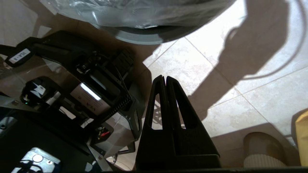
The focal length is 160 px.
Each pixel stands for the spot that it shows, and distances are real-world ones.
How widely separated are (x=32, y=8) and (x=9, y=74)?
0.933 feet

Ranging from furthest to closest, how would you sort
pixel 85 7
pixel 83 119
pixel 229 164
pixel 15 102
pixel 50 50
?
pixel 229 164 > pixel 83 119 > pixel 50 50 > pixel 15 102 > pixel 85 7

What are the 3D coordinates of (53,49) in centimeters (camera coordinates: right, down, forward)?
(-26.5, -9.9, 40.4)

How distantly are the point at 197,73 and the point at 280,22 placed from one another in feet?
0.859

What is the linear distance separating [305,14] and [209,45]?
0.724 feet

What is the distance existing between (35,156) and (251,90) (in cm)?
62.1

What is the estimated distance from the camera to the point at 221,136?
0.744 m

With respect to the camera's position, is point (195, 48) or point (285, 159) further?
point (285, 159)

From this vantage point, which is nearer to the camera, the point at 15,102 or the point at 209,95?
the point at 15,102

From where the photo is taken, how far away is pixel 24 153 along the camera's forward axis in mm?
277

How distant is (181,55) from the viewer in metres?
0.529

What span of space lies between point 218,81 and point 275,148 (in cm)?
36.6

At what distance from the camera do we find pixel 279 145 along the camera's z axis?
62.8 cm

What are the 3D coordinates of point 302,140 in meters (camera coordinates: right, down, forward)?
(0.471, 0.168, 0.481)

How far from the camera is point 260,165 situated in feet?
1.819

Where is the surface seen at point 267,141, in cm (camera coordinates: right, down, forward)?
(46.0, 22.1, 60.9)

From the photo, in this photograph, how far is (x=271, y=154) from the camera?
572 millimetres

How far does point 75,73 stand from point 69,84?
4.7cm

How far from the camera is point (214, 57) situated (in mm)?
494

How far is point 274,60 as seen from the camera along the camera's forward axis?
0.440 metres

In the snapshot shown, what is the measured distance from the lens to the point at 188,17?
168 mm

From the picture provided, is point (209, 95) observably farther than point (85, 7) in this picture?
Yes

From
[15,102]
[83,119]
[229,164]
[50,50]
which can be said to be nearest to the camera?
[15,102]
